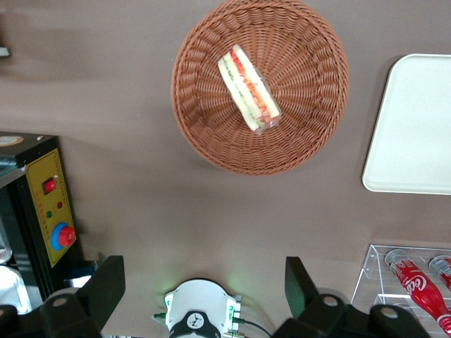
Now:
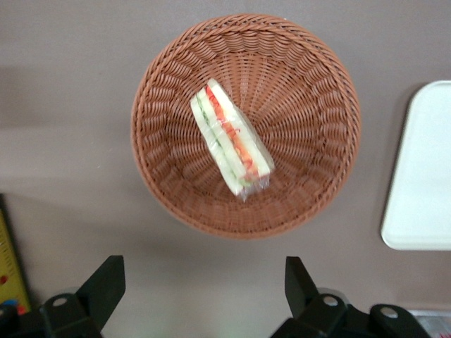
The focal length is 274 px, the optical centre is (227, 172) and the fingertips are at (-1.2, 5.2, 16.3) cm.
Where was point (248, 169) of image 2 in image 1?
[263, 112]
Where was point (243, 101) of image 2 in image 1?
[259, 63]
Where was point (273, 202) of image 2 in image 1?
[278, 148]
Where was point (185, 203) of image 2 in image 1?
[209, 145]
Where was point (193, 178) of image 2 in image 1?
[215, 126]
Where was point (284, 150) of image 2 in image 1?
[289, 106]
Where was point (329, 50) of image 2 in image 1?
[328, 25]
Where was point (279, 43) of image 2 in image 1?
[290, 18]
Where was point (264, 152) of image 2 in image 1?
[275, 102]
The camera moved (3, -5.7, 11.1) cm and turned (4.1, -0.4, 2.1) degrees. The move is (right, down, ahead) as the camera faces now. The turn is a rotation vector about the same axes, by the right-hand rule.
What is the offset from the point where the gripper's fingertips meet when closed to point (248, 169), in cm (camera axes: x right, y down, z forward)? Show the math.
Same point in image 1: (263, 112)
Lens distortion: small
With the camera's turn undone = (263, 112) rotated by (-4.1, 0.4, -2.1) degrees = (263, 131)
Disparity in y = 131 - 169 = -38 px
Pixels from centre = 131 - 172 = -41 px
Depth = (focal length × move down - pixels from centre × move ahead) / disparity = (274 × (-5.7) - (-41) × 11.1) / (-38) = (-1561.8 - (-455.1)) / (-38) = -1106.7 / (-38) = 29.1 cm
Right of the camera = (x - centre x) × depth / focal length = (248 - 227) × 29.1 / 274 = 2.2 cm
Down from the camera = (y - centre y) × depth / focal length = (169 - 172) × 29.1 / 274 = -0.3 cm
Offset = (right, down, depth) - fingertips = (2.2, -0.3, 29.1) - (-1.2, 5.2, 16.3) = (3.4, -5.5, 12.8) cm
Is that point where the fingertips would close? no
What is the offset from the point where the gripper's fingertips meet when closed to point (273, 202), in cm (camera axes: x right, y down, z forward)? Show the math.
Same point in image 1: (278, 148)
Lens distortion: small
With the camera's turn undone = (278, 148) rotated by (-4.1, 0.4, -2.1) degrees = (279, 166)
Disparity in y = 166 - 202 = -36 px
Pixels from centre = 166 - 172 = -6 px
Depth = (focal length × move down - pixels from centre × move ahead) / disparity = (274 × (-5.7) - (-6) × 11.1) / (-36) = (-1561.8 - (-66.6)) / (-36) = -1495.2 / (-36) = 41.5 cm
Right of the camera = (x - centre x) × depth / focal length = (273 - 227) × 41.5 / 274 = 7.0 cm
Down from the camera = (y - centre y) × depth / focal length = (202 - 172) × 41.5 / 274 = 4.5 cm
Offset = (right, down, depth) - fingertips = (7.0, 4.5, 41.5) - (-1.2, 5.2, 16.3) = (8.2, -0.7, 25.2) cm
Is that point where the fingertips would close? no
